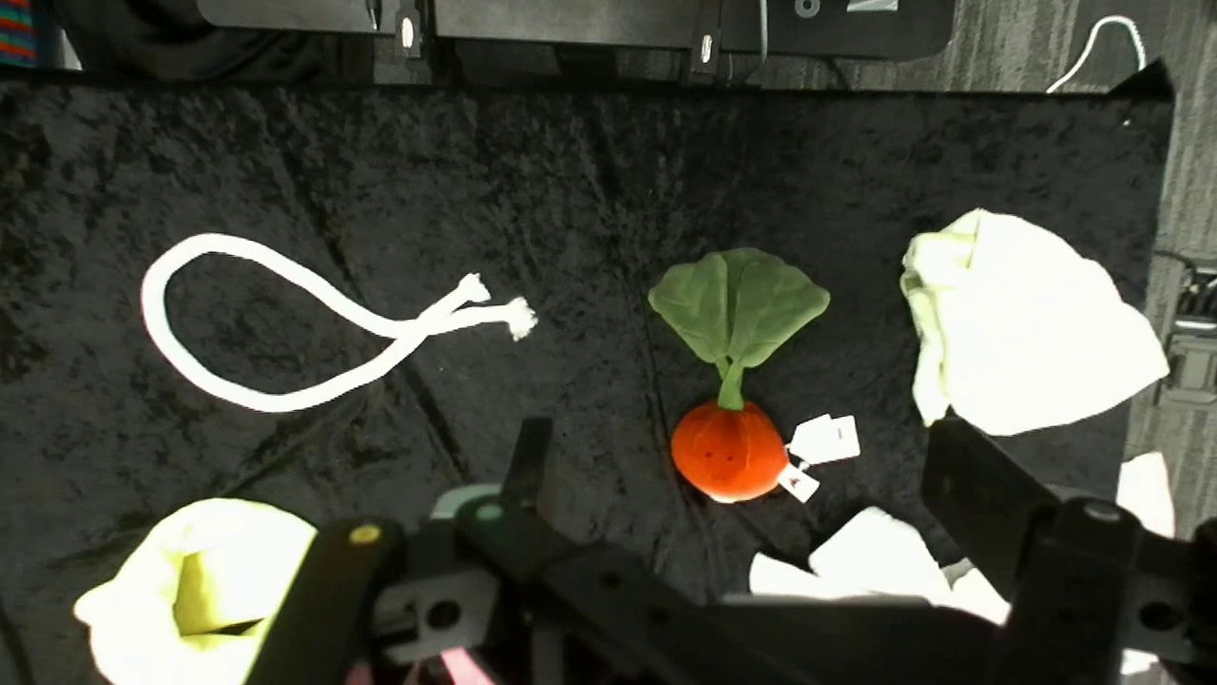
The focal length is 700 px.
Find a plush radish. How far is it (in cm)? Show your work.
Position in the image: (728, 452)
Opposite edges: (691, 483), (751, 248)
Apparent size = sqrt((751 - 691)^2 + (483 - 248)^2) = 243 px
Physical size ≈ 18.0 cm
Depth = focal length * physical size / apparent size = 700 * 18.0 / 243 = 51.9 cm
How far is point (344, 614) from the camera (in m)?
0.090
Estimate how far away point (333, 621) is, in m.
0.088
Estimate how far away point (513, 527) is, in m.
0.111
